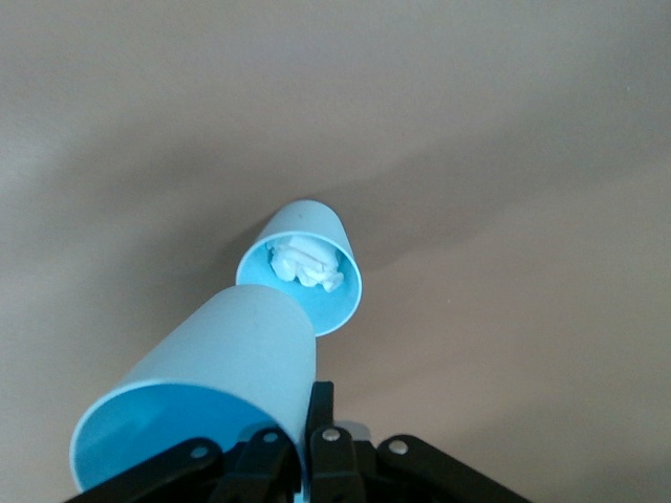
What distance separates the spot at x=542, y=325 from the camera?

approximately 361mm

So how far away from us is the spot at x=37, y=177 in this picture?

approximately 289mm

Find the distance between the spot at x=22, y=378 and the camera.

approximately 376mm

